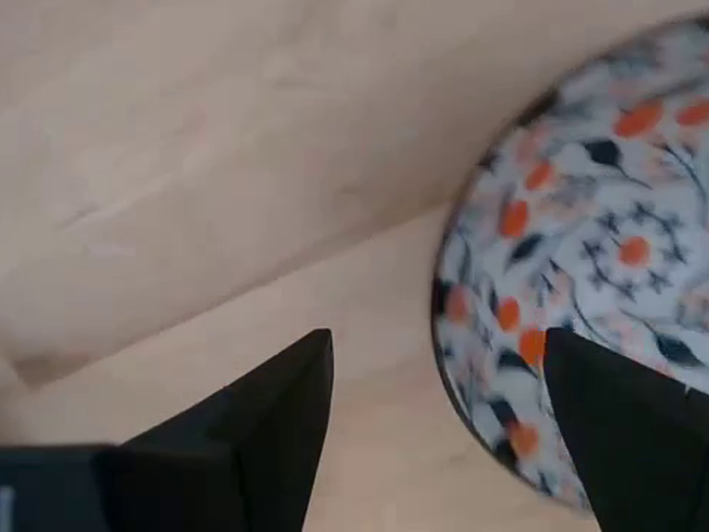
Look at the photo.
Query: The white floral-patterned mini bowl at <677, 238> — how much sideways and how much up or down to line up (inches)? Use a full sentence.
Result: To face the white floral-patterned mini bowl at <677, 238> head-on, the hand should translate 2.9 in to the right and 0.6 in up.
Query: Suppose you drive the end effector forward by 4 in. Would you still come up short of the white floral-patterned mini bowl at <677, 238>?
Result: No
